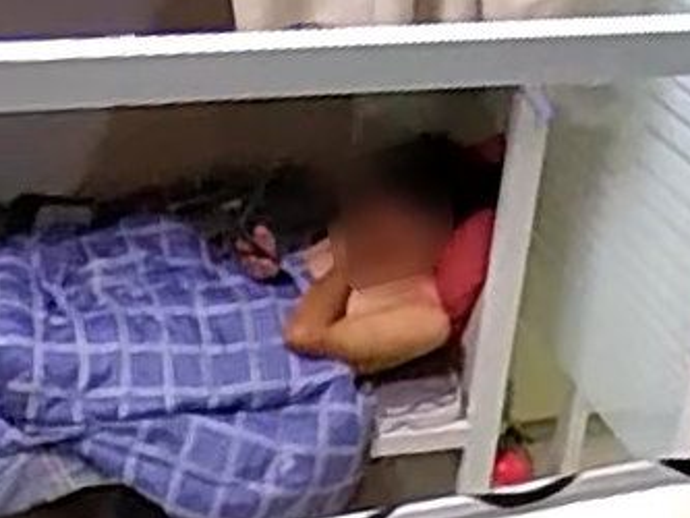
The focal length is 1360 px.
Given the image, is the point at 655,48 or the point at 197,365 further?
the point at 197,365

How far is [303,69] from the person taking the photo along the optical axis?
2.131 ft

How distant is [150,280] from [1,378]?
15.26 inches

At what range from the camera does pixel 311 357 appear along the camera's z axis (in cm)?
253.8

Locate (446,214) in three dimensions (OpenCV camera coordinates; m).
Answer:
(0.194, -0.087, 2.661)

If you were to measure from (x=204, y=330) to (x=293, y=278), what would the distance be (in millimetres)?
231

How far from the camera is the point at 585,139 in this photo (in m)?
2.492

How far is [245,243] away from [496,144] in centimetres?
53.6

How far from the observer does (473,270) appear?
8.741ft

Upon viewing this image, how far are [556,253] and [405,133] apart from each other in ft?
1.222

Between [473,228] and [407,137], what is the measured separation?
0.242 metres

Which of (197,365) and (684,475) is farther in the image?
(197,365)

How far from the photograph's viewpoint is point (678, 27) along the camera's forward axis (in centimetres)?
72.6

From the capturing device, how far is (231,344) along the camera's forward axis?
8.339 ft

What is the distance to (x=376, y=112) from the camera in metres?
2.467

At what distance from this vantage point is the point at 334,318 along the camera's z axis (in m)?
2.526

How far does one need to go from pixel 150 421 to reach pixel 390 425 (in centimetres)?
51.0

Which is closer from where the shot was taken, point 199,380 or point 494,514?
point 494,514

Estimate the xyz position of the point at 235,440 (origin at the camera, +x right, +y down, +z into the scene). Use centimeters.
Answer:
(-20.1, 32.9, 247.8)

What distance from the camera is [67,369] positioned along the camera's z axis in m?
2.338

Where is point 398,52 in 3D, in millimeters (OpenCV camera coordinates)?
(26, -102, 672)
